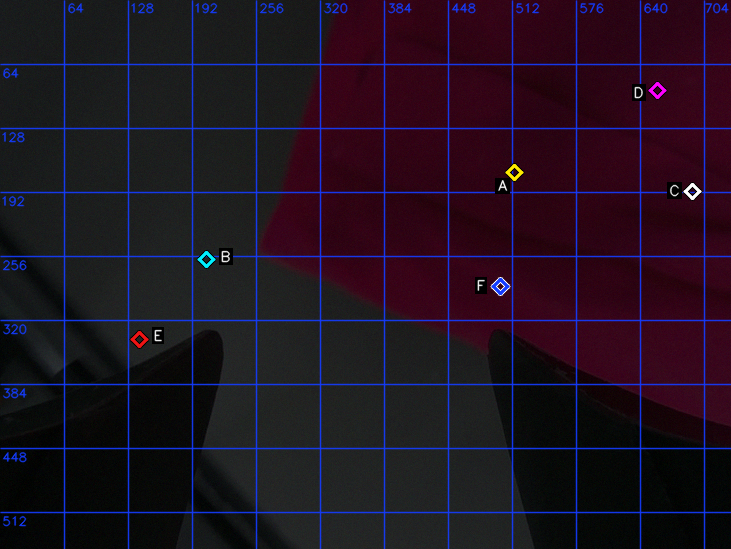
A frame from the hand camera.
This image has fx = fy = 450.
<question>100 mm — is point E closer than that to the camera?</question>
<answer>No.</answer>
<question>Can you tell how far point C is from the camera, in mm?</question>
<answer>150 mm.</answer>
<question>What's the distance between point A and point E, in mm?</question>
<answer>206 mm.</answer>
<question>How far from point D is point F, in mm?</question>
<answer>85 mm.</answer>
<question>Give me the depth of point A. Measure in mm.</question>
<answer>165 mm.</answer>
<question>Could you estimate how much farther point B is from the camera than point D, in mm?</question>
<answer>68 mm.</answer>
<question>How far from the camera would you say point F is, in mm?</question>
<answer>179 mm.</answer>
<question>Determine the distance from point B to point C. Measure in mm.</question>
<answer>200 mm.</answer>
